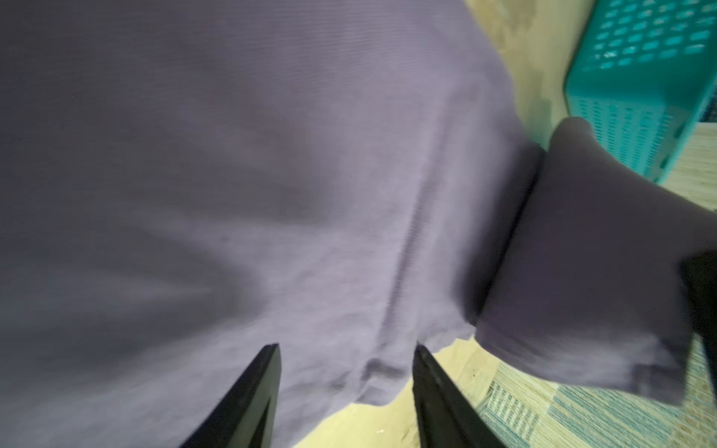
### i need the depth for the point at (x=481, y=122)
The range from the camera to the point at (x=481, y=122) is 0.156 m.

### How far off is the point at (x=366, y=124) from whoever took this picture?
Relative to the camera, the point at (x=366, y=124) sits at a depth of 0.112 m.

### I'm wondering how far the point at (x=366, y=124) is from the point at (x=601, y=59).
Measured in 3D, the distance from the point at (x=601, y=59) to the point at (x=366, y=124) is 0.318 m.

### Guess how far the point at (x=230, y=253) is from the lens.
The estimated depth of the point at (x=230, y=253) from the camera is 0.099 m.

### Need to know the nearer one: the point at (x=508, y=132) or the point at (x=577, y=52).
Weighing the point at (x=508, y=132) against the point at (x=577, y=52) for camera distance, the nearer is the point at (x=508, y=132).

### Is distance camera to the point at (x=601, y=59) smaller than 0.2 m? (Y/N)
N

